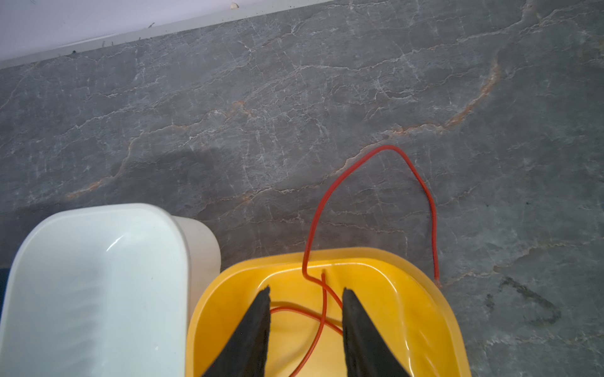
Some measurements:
| the yellow bin at (405,305) horizontal side vs hand | right |
| Image vertical correction to aim the fingers at the yellow bin at (405,305) | down |
